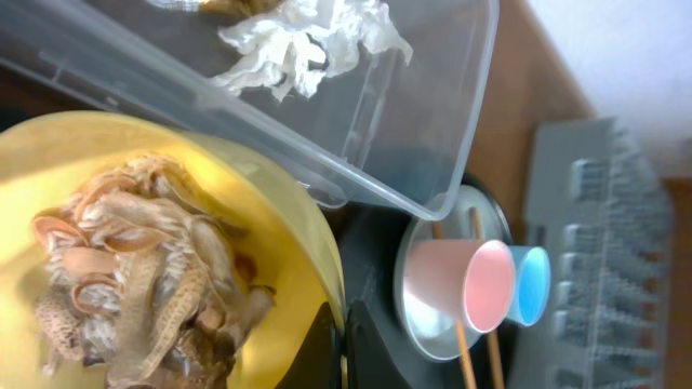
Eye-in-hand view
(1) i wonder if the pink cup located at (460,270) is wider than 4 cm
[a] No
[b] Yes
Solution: [b]
